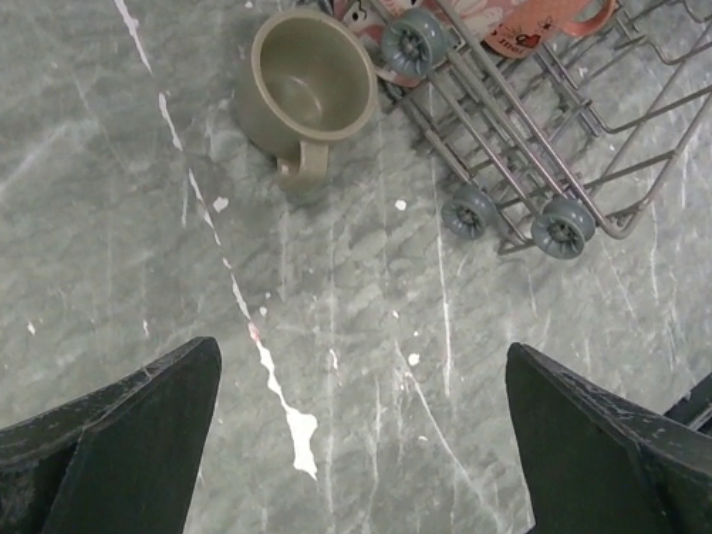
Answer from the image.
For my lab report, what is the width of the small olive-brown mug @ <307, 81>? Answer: About 5.8 centimeters.
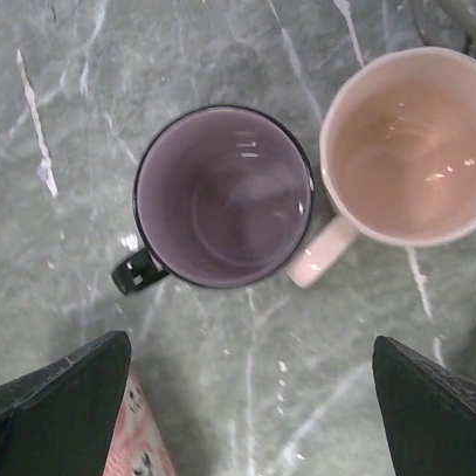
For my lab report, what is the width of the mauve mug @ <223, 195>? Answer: About 8.8 centimeters.
